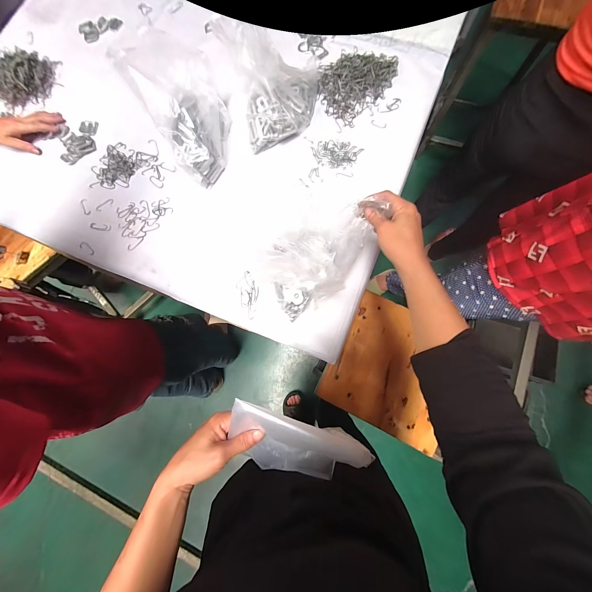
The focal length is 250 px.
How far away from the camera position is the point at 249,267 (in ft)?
1.719

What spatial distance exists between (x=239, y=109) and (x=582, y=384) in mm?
1711

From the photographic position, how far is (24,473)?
0.851 feet

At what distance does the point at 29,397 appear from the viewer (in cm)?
33.5

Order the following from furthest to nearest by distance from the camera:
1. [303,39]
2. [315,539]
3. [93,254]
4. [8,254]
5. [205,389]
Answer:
[205,389] > [8,254] > [303,39] > [93,254] > [315,539]

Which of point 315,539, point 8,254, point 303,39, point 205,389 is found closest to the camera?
point 315,539

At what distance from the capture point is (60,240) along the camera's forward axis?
0.565m

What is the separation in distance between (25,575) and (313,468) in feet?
5.982

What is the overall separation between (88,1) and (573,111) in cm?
123.2

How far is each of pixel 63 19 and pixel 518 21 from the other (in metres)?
1.323

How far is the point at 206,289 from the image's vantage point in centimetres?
53.2

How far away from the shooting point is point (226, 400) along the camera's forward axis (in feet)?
3.978

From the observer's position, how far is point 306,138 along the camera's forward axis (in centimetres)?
57.3

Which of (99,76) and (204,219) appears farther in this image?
(99,76)

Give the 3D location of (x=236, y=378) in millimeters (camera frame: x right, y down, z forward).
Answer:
(-292, 405, 1237)

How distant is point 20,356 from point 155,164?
467mm

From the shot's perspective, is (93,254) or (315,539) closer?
(315,539)

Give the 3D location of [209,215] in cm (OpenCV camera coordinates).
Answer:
(-18.9, -17.6, 55.5)

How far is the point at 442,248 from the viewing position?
1.154 meters

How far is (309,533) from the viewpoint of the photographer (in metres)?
0.257

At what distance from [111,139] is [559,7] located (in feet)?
4.412

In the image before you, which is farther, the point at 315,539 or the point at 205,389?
the point at 205,389

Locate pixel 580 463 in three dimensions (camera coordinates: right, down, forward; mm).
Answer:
(1202, 708, 1069)
